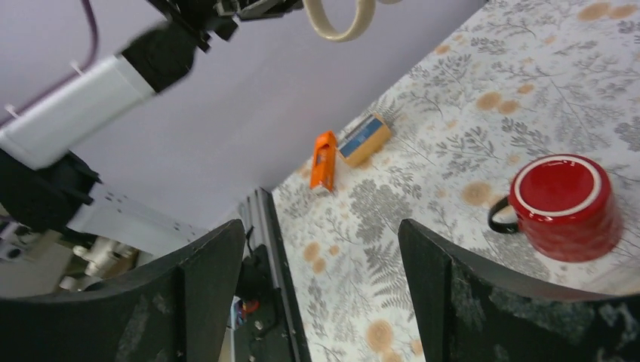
### Image-frame direction for moving the red mug into line with the gripper: left or right?
[A] right
[B] left
B

### which direction should the gripper slide sideways so it gets closer to the handle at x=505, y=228?
[A] right
[B] left
A

